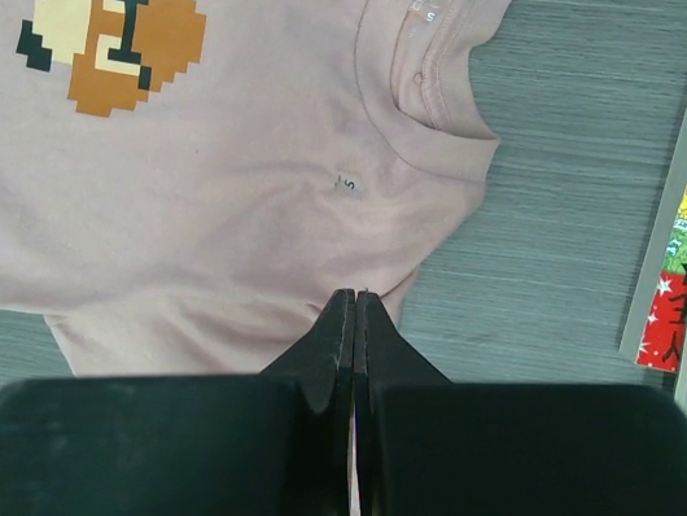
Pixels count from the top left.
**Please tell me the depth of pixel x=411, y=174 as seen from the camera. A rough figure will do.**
10 in

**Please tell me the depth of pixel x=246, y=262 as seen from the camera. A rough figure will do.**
12 in

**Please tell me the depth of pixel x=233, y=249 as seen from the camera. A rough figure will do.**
12 in

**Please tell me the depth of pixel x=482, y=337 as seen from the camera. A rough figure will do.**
12 in

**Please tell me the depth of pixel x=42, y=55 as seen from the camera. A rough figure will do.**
12 in

